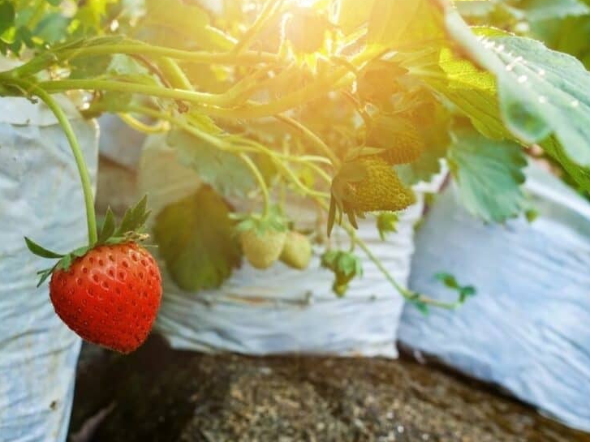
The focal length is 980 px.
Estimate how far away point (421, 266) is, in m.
0.701
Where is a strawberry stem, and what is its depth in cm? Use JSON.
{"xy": [79, 160], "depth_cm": 31.8}
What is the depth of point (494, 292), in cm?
67.1
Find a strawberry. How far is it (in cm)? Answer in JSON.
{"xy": [108, 285], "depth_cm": 31.2}
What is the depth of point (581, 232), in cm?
65.4
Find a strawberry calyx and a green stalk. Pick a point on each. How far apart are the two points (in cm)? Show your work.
Strawberry calyx: pixel (105, 238), depth ~ 32.1 cm
Green stalk: pixel (138, 49), depth ~ 30.8 cm
Offset across the image ~ 6.1 cm
Depth offset = 32.1 - 30.8 = 1.3 cm
Total distance = sqrt(offset across the image**2 + depth offset**2) = sqrt(6.1**2 + 1.3**2) = 6.2 cm
